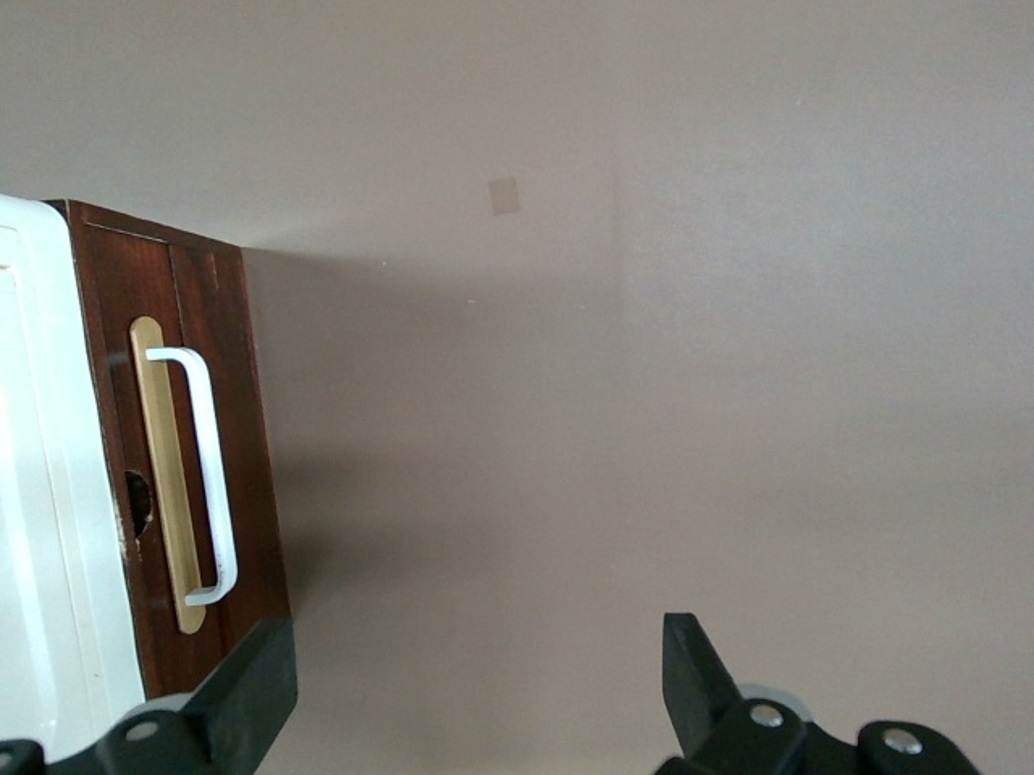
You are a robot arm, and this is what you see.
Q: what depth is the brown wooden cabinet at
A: Its depth is about 38.6 cm.
